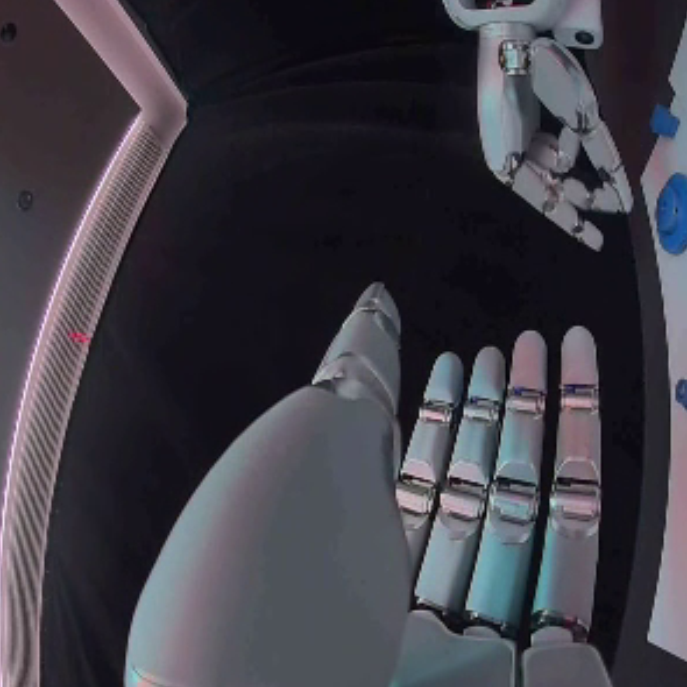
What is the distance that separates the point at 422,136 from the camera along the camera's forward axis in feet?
2.540

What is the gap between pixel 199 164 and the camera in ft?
3.853

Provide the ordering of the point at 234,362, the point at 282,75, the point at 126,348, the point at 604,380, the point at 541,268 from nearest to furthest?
the point at 604,380
the point at 541,268
the point at 234,362
the point at 126,348
the point at 282,75

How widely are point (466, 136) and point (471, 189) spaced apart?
15.9cm

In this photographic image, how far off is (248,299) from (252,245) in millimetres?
141

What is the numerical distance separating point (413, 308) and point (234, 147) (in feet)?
2.966

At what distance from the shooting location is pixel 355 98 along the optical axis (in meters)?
0.935

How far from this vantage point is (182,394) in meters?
0.760

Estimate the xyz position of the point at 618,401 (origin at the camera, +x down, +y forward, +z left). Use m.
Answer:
(0.056, 0.425, -0.471)

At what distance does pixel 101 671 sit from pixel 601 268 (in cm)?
151.9

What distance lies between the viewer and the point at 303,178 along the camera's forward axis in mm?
872

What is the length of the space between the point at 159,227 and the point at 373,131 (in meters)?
0.840

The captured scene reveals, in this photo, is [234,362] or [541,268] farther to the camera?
[234,362]

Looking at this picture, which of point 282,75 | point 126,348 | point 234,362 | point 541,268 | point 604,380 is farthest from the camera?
point 282,75

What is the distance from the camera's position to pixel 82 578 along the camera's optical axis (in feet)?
2.281

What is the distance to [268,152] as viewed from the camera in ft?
3.259

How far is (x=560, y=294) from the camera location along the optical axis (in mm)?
523

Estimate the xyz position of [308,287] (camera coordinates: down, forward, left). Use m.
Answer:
(-0.102, 0.721, 0.078)

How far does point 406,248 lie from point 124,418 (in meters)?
0.873

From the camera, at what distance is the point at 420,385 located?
555 millimetres

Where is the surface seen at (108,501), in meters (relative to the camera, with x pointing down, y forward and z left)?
(0.344, 0.749, 0.710)

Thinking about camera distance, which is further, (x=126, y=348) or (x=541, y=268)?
(x=126, y=348)

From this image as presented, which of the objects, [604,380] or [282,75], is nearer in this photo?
[604,380]
